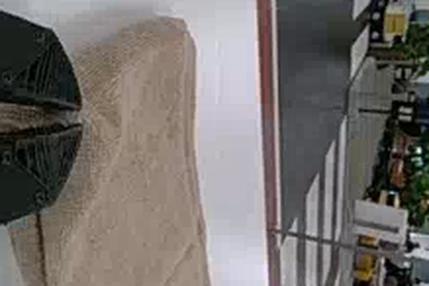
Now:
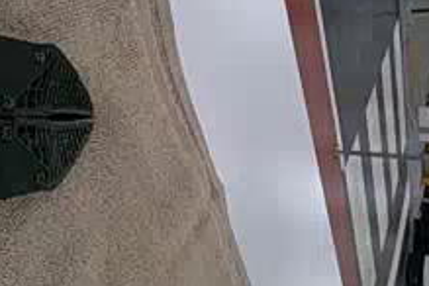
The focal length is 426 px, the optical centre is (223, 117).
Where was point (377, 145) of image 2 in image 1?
[313, 230]
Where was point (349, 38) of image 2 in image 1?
[300, 124]
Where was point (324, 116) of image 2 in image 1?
[268, 194]
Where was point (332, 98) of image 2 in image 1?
[277, 178]
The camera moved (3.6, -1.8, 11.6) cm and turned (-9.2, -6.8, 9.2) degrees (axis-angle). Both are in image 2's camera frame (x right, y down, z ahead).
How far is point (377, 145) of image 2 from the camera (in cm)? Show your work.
Same point in image 1: (313, 230)
Lens distortion: small
Corrected for the turn = (313, 230) rotated by (9.2, 6.8, -9.2) degrees = (376, 142)
Disparity in y = 142 - 145 = -3 px, too small to triangulate
Estimated depth ~ 431.6 cm
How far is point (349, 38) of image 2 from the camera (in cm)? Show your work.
Same point in image 1: (300, 124)
Lens distortion: small
Corrected for the turn = (300, 124) rotated by (9.2, 6.8, -9.2) degrees = (349, 37)
Disparity in y = 37 - 38 = -1 px, too small to triangulate
Estimated depth ~ 337.5 cm
